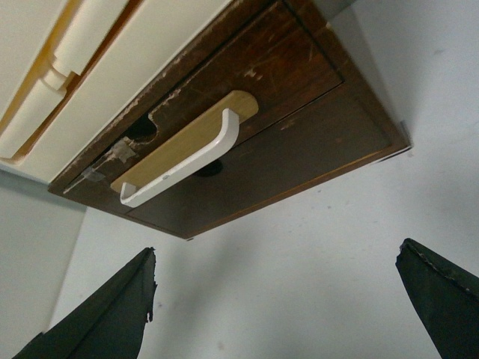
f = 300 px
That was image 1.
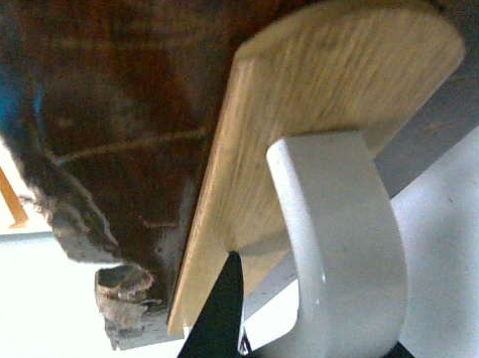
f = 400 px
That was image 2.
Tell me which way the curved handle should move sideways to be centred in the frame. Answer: left
